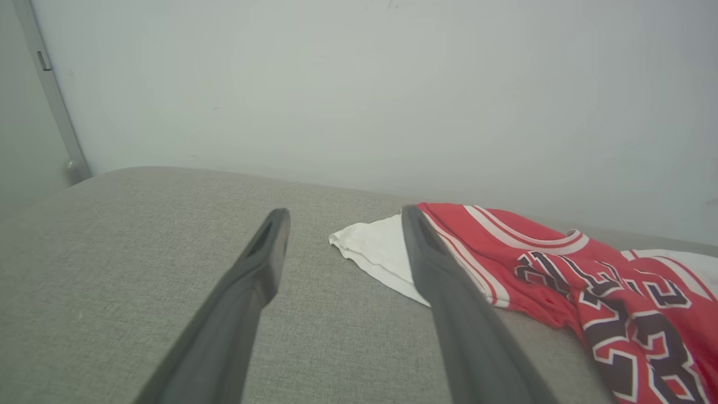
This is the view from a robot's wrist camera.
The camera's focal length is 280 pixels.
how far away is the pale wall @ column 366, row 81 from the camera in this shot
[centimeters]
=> 49.8
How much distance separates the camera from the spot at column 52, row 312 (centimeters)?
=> 19.5
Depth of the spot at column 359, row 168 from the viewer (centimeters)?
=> 58.1
